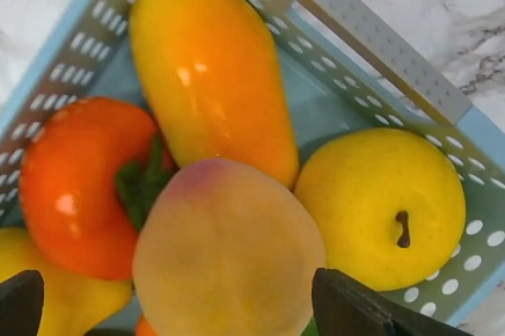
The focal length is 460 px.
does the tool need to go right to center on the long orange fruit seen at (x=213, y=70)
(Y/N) Y
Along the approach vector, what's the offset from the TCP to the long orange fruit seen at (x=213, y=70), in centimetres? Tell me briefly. 9.4 cm ahead.
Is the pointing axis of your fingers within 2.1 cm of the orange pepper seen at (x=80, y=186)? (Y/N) N
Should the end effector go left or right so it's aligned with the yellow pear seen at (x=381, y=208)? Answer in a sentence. I'm going with right.
